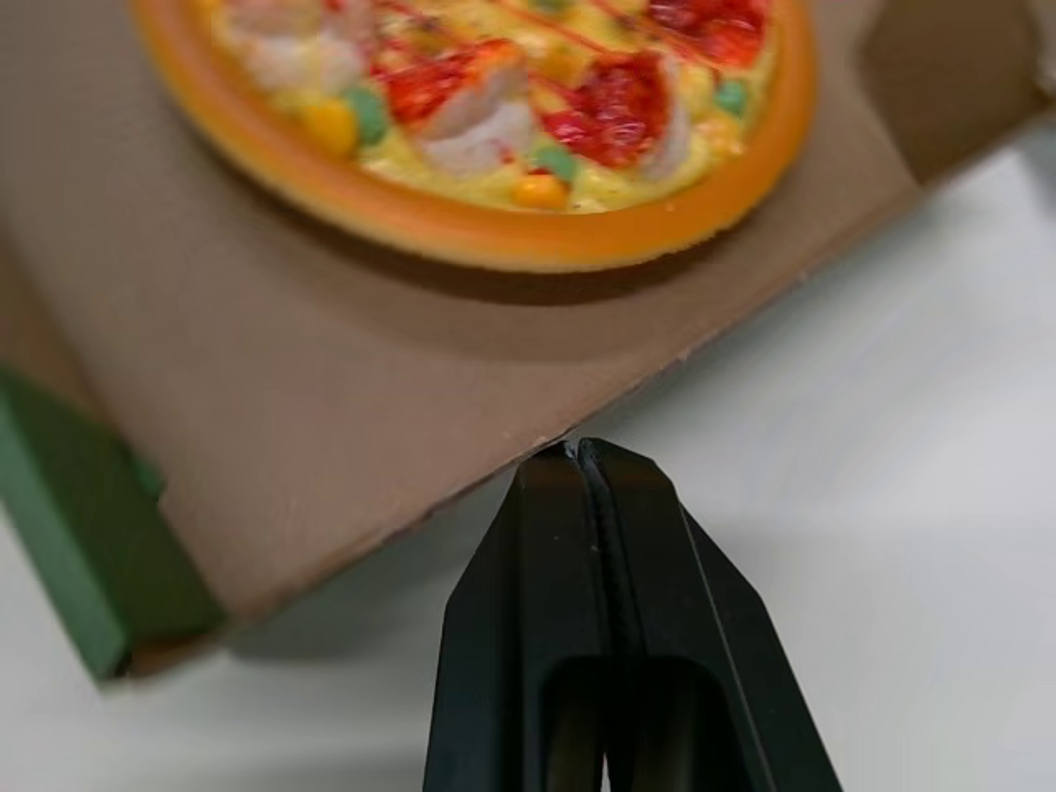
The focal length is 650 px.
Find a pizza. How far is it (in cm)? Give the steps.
Location: (518, 106)
Endpoints: (268, 107), (766, 107)
Size in the image = 766 - 268 = 498 px
True size ≈ 11.2 cm
Depth = focal length * true size / size in the image = 650 * 11.2 / 498 = 14.6 cm
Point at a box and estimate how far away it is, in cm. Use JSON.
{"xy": [317, 383], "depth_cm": 12.7}
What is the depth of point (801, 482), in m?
0.15
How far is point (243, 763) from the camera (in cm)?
11.4
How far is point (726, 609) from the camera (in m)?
0.07
